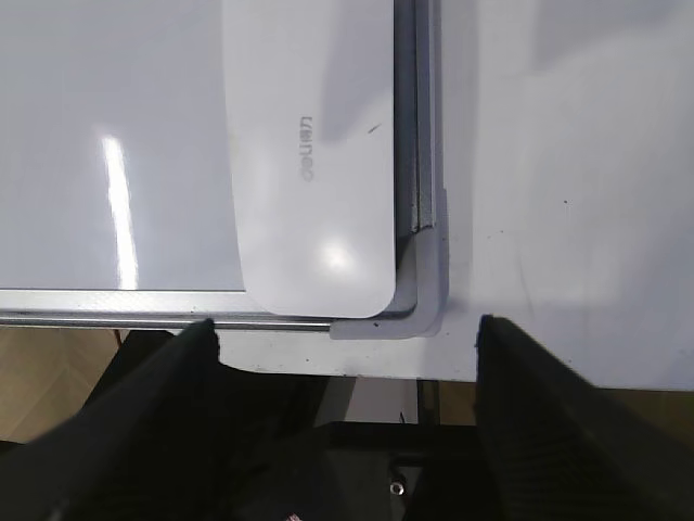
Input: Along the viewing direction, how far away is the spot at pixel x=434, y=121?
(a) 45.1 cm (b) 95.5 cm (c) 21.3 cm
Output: c
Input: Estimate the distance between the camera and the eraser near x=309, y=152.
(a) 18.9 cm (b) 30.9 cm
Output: a
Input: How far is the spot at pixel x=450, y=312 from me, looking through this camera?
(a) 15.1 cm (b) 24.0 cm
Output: b
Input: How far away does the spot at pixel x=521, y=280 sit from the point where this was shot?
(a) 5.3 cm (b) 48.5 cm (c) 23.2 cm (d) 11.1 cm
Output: c
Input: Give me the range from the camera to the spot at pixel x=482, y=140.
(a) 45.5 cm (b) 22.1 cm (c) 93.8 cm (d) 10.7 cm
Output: b
